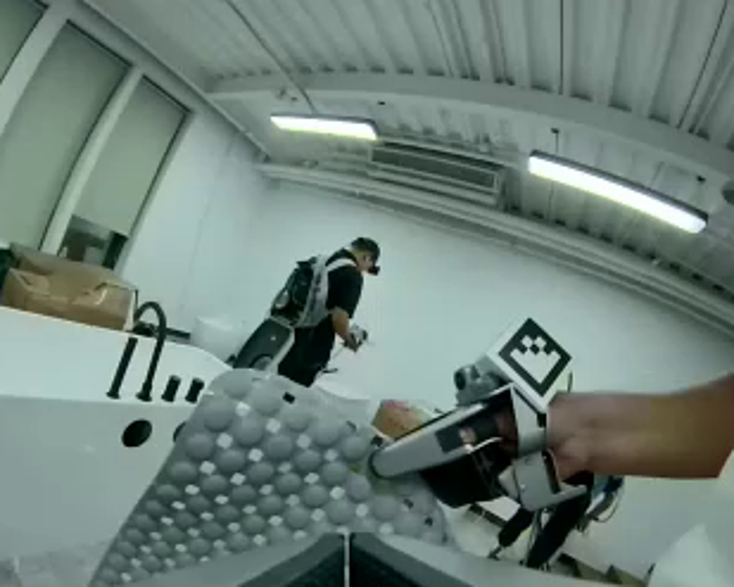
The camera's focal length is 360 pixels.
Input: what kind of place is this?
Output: It's an indoor room with white walls, a corrugated ceiling and a white bathtub.
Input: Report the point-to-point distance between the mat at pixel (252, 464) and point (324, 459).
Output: The direct distance between the mat at pixel (252, 464) and point (324, 459) works out to 0.06m.
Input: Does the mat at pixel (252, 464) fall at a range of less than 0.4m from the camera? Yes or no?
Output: yes
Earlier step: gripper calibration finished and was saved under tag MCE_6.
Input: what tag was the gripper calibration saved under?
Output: It was saved under tag MCE_6.
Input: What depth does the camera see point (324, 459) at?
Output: Measured from the camera, point (324, 459) is 0.27m away.
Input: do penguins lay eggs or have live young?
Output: Penguins lay eggs, like all birds.
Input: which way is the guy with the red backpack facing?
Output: The backpack isn't red, it's dark with grey or white parts, and he's facing right.
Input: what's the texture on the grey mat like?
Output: It's covered in rounded bumps with small gaps between them.
